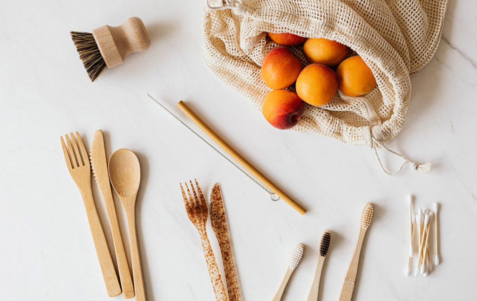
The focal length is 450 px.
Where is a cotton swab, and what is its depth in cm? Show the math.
Location: (425, 246)
Endpoints: (424, 276), (429, 212)
Size in the image = sqrt((429 - 424)**2 + (276 - 212)**2) = 64 px
True size ~ 7.6 cm
Depth = focal length * true size / size in the image = 450 * 7.6 / 64 = 53.4 cm
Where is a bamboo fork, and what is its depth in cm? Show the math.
Location: (85, 189)
Endpoints: (70, 133), (115, 295)
Size in the image = sqrt((115 - 70)**2 + (295 - 133)**2) = 168 px
True size ~ 20.1 cm
Depth = focal length * true size / size in the image = 450 * 20.1 / 168 = 53.8 cm
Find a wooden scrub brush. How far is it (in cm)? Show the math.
Location: (111, 45)
Endpoints: (80, 56), (146, 31)
Size in the image = sqrt((146 - 80)**2 + (56 - 31)**2) = 71 px
True size ~ 8.1 cm
Depth = focal length * true size / size in the image = 450 * 8.1 / 71 = 51.3 cm
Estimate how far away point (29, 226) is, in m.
0.550
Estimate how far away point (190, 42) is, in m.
0.535
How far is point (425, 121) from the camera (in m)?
0.529
